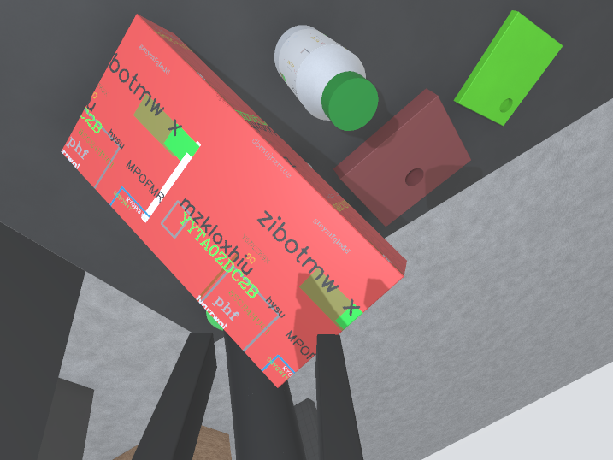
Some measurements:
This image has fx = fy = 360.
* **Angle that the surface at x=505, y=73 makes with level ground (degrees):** 0
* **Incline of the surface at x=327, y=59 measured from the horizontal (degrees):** 68
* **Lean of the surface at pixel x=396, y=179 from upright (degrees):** 90
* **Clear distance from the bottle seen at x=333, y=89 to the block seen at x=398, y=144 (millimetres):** 81
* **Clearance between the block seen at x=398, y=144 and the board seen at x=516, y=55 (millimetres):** 17
